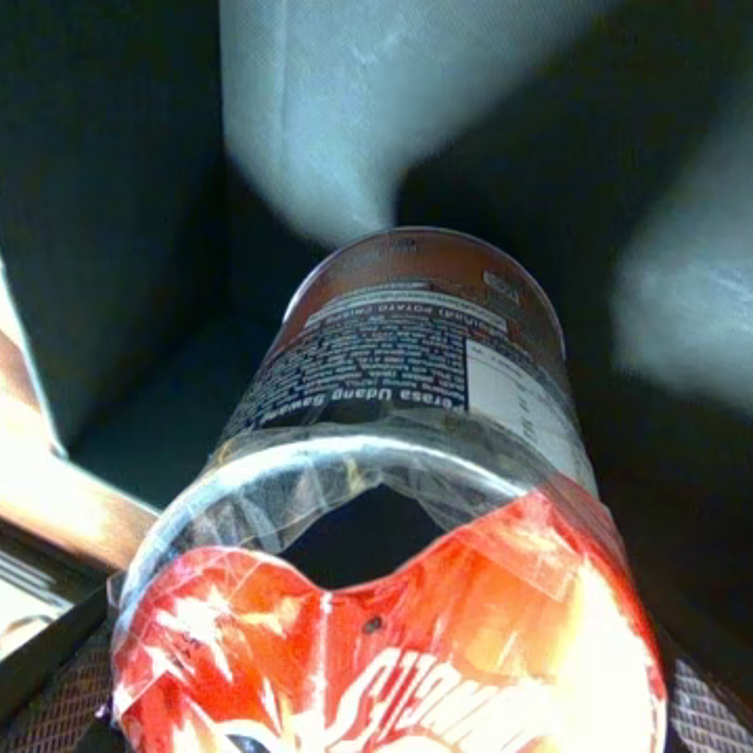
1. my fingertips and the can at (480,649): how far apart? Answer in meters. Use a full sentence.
The straight-line distance between the gripper tips and the can at (480,649) is 0.027 meters.
